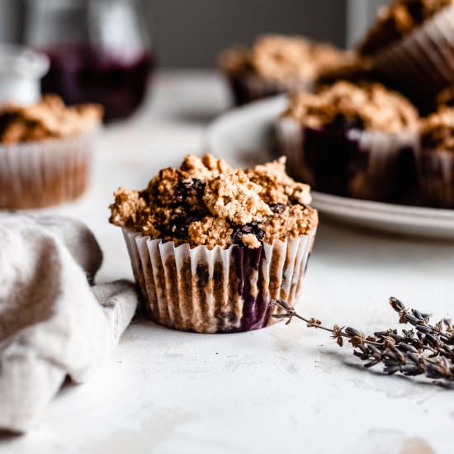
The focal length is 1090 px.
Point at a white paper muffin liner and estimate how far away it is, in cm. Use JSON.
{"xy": [217, 281], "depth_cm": 38.6}
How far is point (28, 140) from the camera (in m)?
0.518
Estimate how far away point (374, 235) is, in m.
0.493
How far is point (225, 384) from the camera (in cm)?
36.3
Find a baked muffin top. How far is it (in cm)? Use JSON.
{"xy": [217, 205], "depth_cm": 38.1}
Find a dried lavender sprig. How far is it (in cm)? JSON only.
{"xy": [318, 324], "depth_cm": 38.7}
